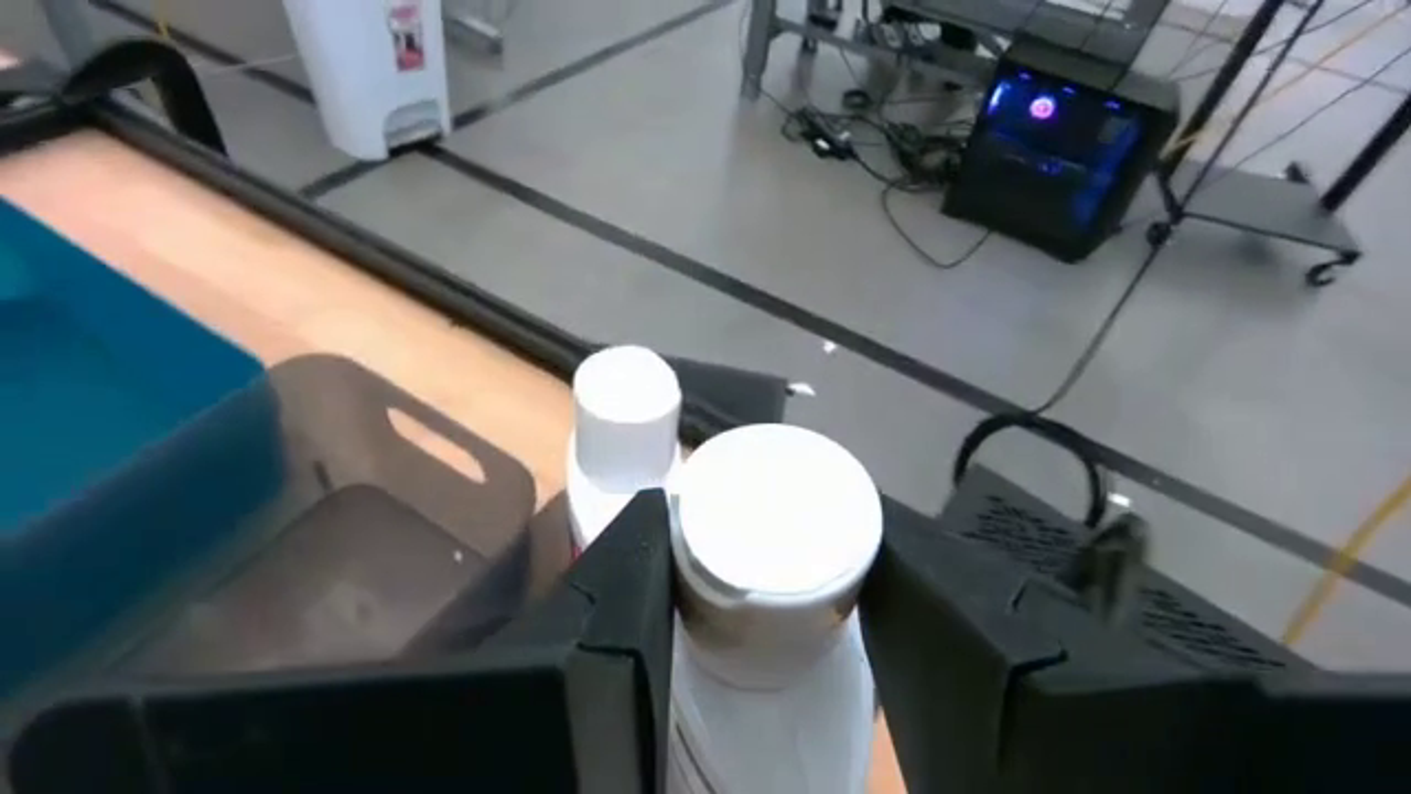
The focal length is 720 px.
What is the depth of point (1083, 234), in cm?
211.8
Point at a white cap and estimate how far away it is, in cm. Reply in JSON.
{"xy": [777, 506], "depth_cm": 9.0}
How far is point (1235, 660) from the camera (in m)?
0.676
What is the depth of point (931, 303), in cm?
192.5
